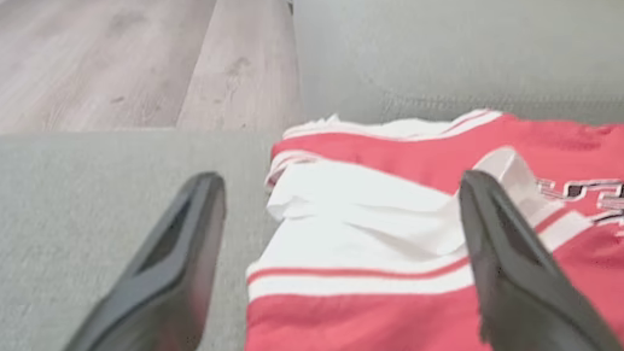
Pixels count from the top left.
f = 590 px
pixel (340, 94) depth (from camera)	26 inches
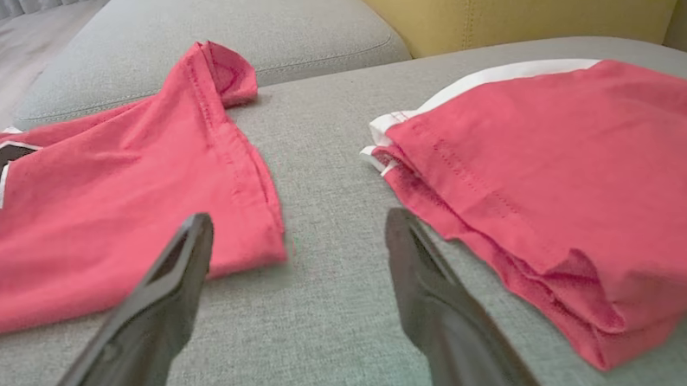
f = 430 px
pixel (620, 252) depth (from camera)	6 inches
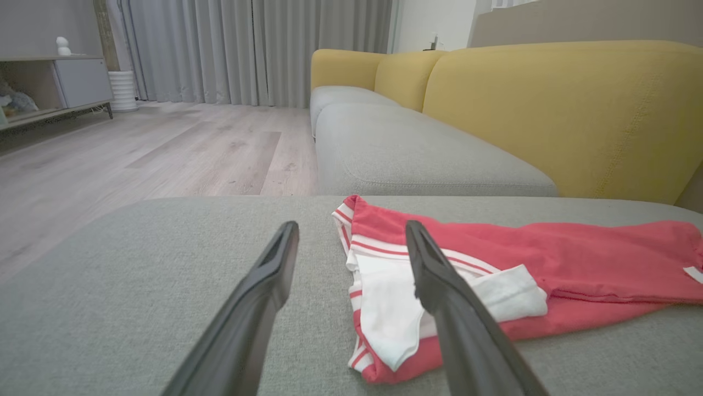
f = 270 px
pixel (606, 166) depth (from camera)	23 inches
